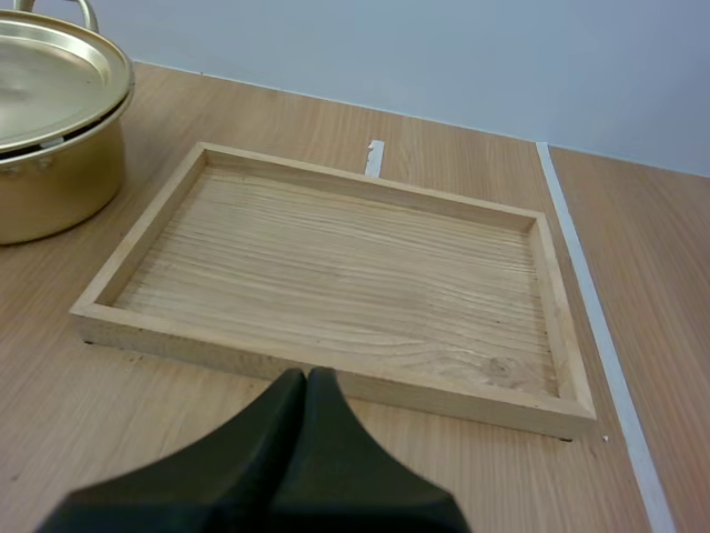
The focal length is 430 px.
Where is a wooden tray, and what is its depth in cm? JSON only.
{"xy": [264, 265], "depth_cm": 26.5}
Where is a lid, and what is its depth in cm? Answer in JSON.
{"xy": [64, 74], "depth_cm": 26.1}
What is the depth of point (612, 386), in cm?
25.1
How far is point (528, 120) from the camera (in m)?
0.42
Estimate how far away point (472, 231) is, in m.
0.32
